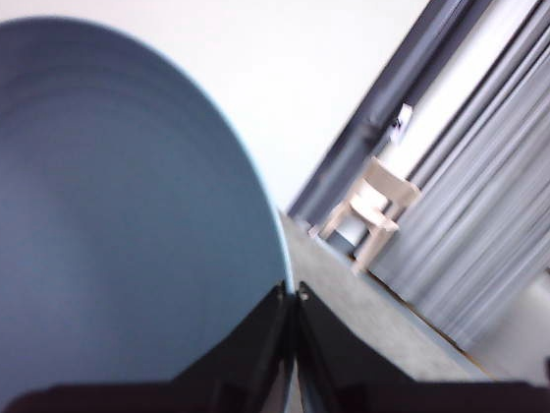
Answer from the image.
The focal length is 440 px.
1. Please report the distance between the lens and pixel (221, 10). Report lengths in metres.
~0.812 metres.
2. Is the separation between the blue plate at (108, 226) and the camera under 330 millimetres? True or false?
True.
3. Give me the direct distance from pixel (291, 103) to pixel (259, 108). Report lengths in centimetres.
~13.9 centimetres.
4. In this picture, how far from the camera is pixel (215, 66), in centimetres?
~88.8 centimetres.
